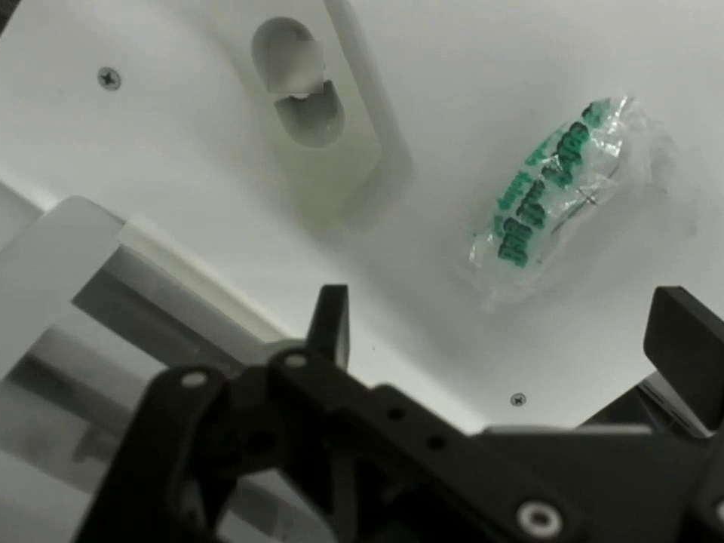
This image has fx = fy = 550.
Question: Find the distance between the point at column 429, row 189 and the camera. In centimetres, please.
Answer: 21.9 cm

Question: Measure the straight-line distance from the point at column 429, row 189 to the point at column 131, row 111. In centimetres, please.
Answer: 11.3 cm

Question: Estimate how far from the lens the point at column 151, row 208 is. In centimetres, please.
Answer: 22.5 cm

